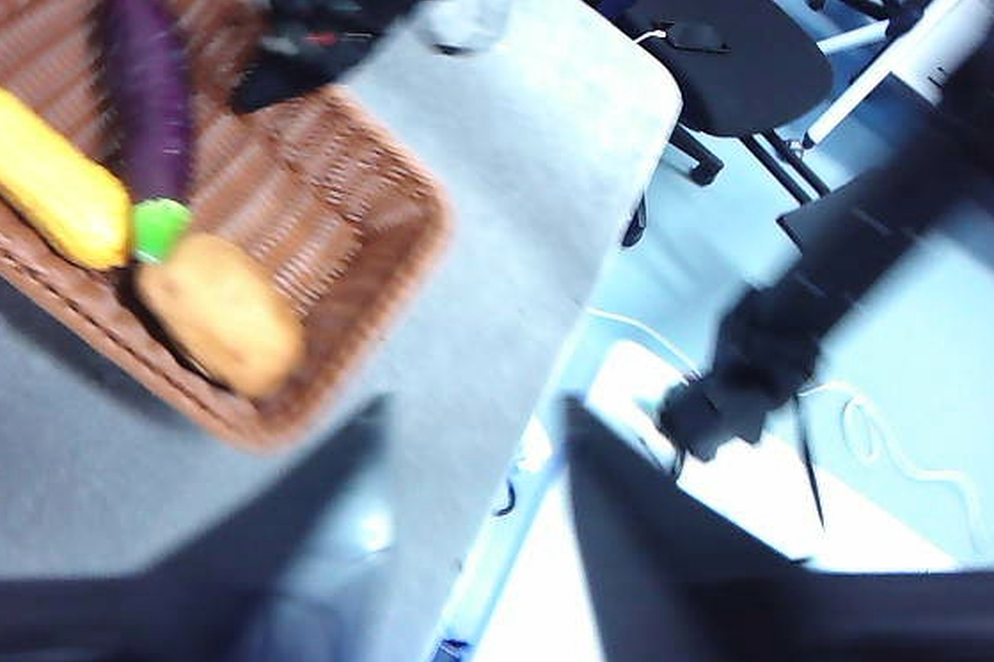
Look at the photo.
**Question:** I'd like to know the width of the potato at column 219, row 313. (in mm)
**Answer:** 66

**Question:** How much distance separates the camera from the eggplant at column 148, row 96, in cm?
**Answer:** 47.7

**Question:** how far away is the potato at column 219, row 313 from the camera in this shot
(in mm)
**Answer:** 455

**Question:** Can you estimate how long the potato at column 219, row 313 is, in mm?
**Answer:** 101

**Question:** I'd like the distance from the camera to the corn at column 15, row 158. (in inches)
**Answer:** 16.9

